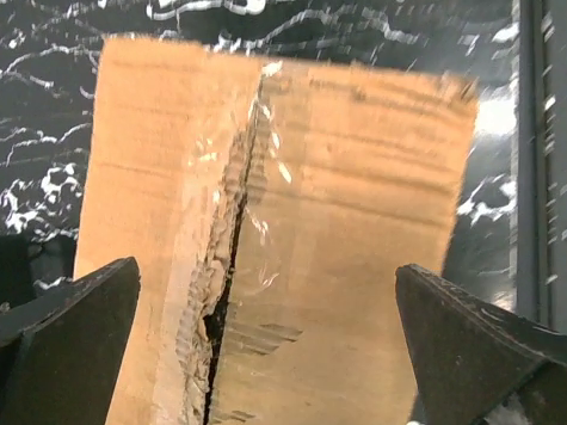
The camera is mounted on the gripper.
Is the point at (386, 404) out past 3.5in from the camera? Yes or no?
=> Yes
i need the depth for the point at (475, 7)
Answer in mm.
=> The camera is separated from the point at (475, 7) by 309mm.
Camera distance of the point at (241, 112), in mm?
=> The distance between the lens and the point at (241, 112) is 169mm.
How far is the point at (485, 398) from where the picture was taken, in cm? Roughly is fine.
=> Looking through the camera, the point at (485, 398) is about 9cm away.
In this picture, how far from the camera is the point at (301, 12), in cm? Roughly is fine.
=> In this image, the depth of the point at (301, 12) is roughly 34cm.
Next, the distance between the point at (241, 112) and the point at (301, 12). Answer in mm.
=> The segment joining the point at (241, 112) and the point at (301, 12) has a length of 208mm.
